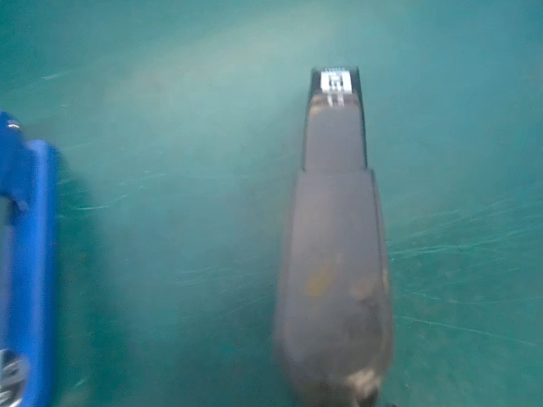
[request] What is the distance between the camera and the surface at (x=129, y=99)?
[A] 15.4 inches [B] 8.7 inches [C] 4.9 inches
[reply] B
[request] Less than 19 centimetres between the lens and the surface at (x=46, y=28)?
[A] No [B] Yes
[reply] A
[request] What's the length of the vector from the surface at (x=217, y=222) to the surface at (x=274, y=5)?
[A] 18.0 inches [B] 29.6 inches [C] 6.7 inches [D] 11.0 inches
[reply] C
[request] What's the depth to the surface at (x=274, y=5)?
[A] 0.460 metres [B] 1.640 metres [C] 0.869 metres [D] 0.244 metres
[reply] D
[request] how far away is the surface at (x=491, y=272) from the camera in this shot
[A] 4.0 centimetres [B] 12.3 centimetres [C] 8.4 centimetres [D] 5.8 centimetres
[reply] B
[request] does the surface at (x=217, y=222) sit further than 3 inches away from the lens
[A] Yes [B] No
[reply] A
